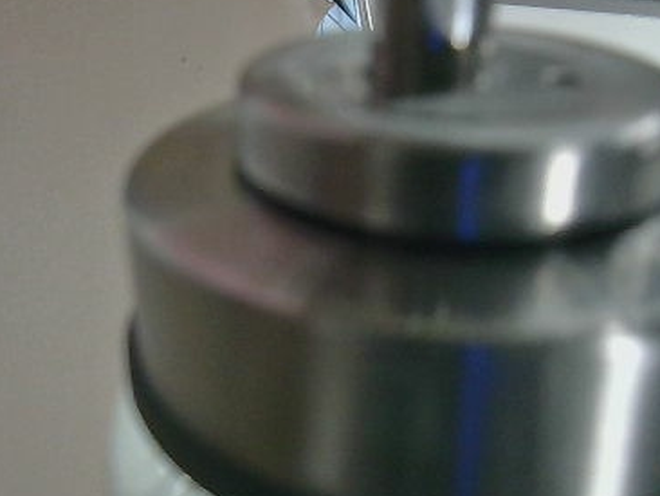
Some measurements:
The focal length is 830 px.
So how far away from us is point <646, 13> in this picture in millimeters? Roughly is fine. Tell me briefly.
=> Somewhere near 537 mm.
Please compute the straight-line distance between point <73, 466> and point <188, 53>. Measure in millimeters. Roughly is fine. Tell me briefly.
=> Just about 207 mm.
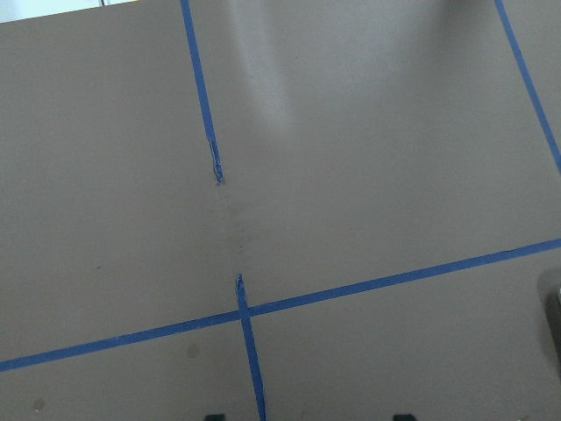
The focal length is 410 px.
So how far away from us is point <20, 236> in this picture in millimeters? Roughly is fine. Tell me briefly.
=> Somewhere near 444 mm.
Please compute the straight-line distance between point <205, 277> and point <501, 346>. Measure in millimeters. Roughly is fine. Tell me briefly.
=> Just about 327 mm.
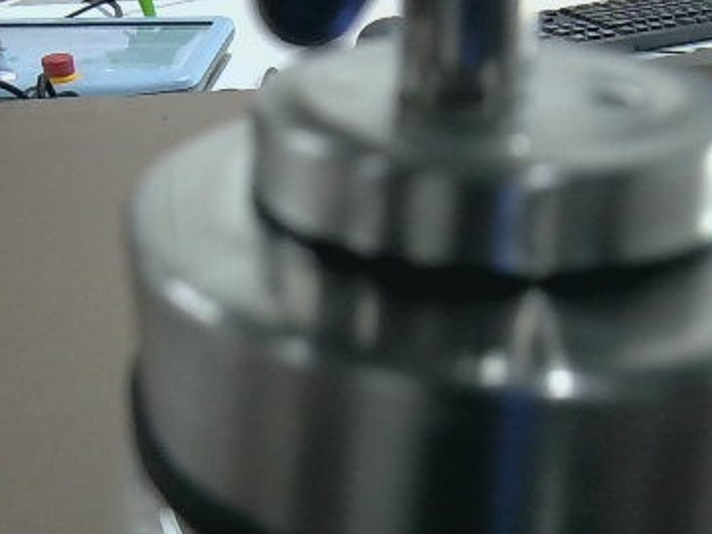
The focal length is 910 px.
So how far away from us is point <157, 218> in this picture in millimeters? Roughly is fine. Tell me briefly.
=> Somewhere near 351 mm.
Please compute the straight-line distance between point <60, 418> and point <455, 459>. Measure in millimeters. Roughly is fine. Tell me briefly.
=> Just about 141 mm.
